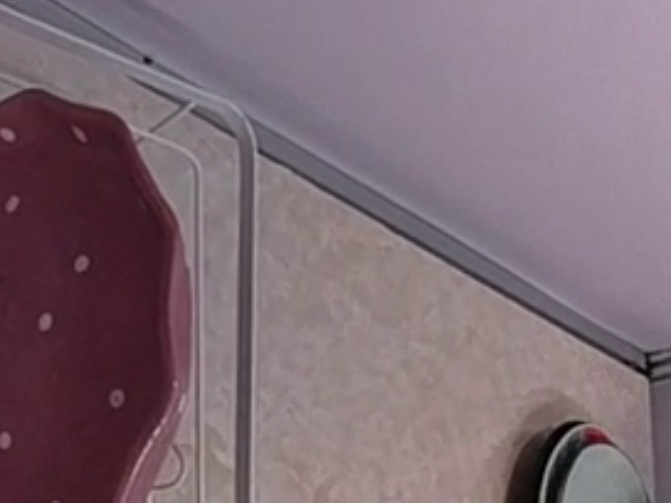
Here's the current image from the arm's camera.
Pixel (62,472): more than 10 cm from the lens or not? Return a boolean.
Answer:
True
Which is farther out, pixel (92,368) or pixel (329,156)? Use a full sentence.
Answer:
Measured from the camera, the farther of pixel (92,368) and pixel (329,156) is pixel (329,156).
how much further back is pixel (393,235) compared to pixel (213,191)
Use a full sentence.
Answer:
Relative to pixel (213,191), pixel (393,235) is further back by 13.2 cm.
